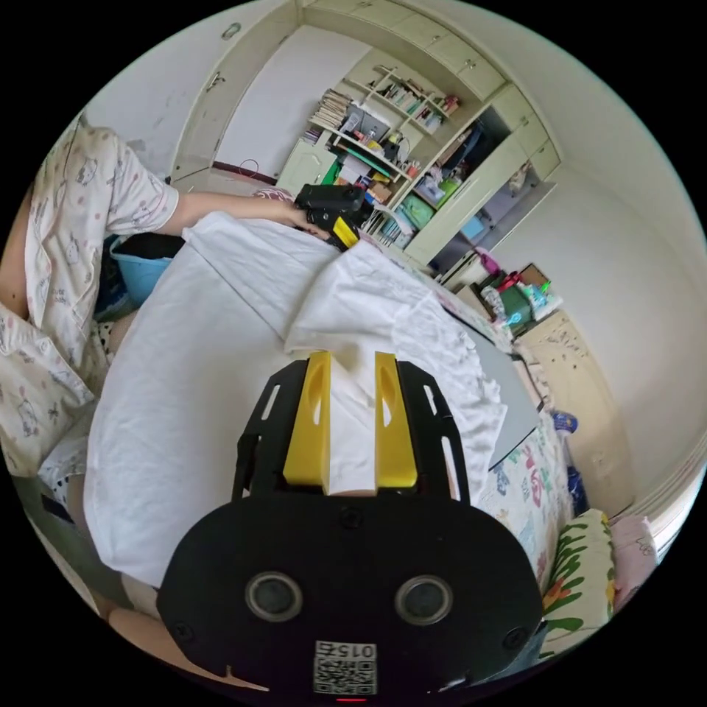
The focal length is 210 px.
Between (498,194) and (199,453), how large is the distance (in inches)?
178.08

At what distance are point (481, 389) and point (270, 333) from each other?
63.1 cm

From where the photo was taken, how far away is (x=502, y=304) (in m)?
2.152

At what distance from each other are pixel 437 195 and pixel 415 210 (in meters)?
0.424

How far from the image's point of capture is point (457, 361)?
2.039ft

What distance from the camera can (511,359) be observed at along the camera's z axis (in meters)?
1.553

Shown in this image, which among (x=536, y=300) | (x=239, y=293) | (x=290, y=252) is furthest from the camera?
(x=536, y=300)

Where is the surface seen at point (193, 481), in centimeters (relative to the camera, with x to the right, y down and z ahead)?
(-14.8, 11.4, 13.9)

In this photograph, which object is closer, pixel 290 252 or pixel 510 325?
pixel 290 252

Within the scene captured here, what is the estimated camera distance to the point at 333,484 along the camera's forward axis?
220 millimetres

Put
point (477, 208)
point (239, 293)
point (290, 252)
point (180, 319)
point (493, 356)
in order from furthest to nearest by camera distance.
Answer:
point (477, 208) > point (493, 356) > point (290, 252) > point (239, 293) > point (180, 319)

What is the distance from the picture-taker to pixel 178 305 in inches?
8.71

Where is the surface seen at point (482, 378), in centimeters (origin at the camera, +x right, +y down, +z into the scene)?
(45.5, 7.5, 65.4)

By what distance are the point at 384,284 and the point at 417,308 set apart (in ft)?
0.480

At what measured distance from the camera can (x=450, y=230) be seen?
285.7 cm

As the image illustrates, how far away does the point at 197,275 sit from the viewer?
265 millimetres

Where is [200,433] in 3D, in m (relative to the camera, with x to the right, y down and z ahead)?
(-0.153, 0.076, 0.168)

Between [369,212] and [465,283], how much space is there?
1.729 meters

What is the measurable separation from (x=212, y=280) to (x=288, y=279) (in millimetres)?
145

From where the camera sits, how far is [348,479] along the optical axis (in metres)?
0.235

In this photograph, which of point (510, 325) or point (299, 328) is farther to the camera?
point (510, 325)

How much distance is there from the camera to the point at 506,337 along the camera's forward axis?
1.946 metres

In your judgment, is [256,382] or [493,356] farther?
[493,356]
